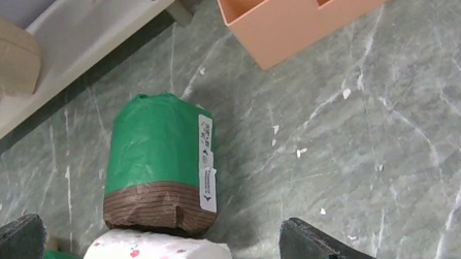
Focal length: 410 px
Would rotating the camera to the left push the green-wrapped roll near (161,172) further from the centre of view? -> No
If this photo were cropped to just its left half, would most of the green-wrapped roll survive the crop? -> Yes
